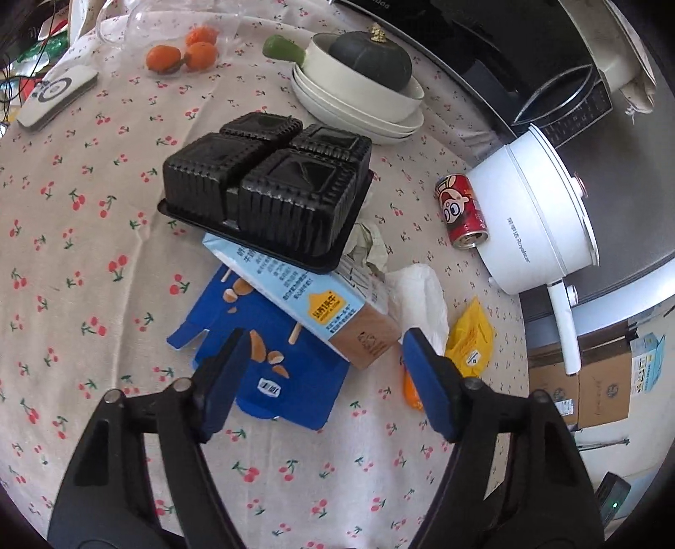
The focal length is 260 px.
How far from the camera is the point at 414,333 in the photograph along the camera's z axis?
106 mm

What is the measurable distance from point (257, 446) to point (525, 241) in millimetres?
347

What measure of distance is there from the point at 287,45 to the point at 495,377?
1.507 feet

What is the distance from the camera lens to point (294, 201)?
0.353 ft

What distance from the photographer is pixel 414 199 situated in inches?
11.19

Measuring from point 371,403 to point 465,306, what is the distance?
6.85 inches

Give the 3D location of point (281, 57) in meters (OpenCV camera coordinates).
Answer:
(-0.047, -0.220, 0.206)

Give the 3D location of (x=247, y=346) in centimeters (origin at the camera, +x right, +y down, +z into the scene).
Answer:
(-3.4, 3.5, 10.5)

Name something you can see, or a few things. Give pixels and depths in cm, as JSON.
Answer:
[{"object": "black ribbed plastic tray", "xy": [270, 190], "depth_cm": 10.8}, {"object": "light-blue milk carton", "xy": [321, 304], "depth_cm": 13.1}, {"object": "flattened blue cardboard box", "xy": [270, 363], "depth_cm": 13.6}, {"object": "white electric pot", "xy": [536, 211], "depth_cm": 23.1}]

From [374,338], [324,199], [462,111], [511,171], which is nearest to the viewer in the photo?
[324,199]

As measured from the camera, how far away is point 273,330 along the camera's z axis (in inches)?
5.65

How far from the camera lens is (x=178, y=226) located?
0.151 metres

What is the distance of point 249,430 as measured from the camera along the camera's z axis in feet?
0.428

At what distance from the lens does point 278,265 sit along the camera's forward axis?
12.8 cm

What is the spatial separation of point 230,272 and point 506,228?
313 millimetres

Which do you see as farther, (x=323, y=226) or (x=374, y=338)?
(x=374, y=338)

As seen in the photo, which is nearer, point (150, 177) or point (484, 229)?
point (150, 177)

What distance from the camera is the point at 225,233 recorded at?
0.125 m
